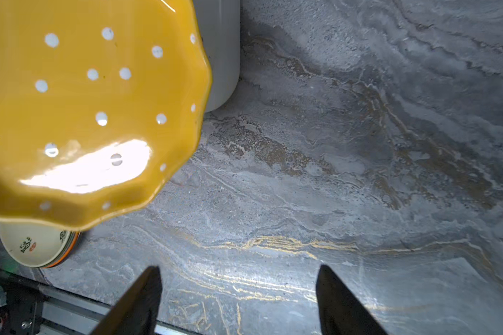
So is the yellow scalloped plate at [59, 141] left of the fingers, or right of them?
left
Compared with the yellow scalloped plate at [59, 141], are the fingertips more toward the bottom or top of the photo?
bottom
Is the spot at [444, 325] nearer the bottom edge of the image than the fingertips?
yes
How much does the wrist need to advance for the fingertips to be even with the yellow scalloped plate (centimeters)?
9.3 centimeters
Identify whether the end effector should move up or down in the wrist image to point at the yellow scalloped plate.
up
